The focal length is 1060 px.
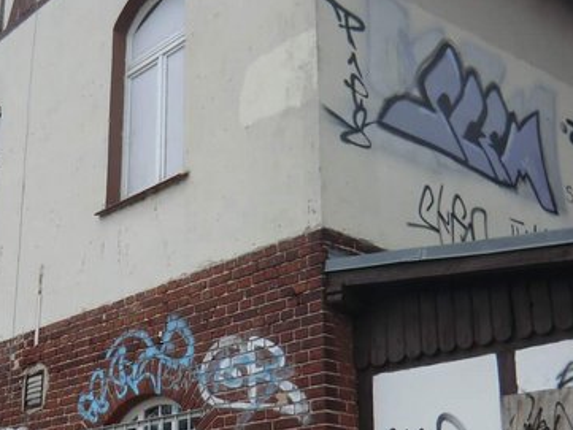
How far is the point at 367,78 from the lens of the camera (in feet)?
23.8

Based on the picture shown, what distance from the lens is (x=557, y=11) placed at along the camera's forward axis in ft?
30.9

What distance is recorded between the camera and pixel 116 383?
7.71 m

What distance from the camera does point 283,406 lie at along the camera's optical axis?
6405 mm

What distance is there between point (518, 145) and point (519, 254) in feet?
9.53

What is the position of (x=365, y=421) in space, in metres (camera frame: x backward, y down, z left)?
(-6.33, 1.22, -0.47)

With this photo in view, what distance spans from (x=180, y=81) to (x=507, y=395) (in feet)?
12.5

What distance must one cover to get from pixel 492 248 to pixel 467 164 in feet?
7.07

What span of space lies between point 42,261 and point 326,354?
366cm

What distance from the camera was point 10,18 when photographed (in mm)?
10640

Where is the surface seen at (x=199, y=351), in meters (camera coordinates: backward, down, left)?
(-7.09, 0.92, 0.58)

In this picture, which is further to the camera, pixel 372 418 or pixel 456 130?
pixel 456 130

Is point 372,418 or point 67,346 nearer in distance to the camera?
point 372,418

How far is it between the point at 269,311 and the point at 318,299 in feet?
1.39

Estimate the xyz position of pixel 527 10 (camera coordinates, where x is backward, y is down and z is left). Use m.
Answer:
(-9.05, -1.64, -1.92)

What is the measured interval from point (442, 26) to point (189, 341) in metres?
2.99

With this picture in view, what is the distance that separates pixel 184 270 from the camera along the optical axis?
24.4ft

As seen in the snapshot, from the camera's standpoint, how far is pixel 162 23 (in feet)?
28.5

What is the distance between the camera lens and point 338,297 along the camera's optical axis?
6.33m

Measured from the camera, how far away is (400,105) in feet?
24.5
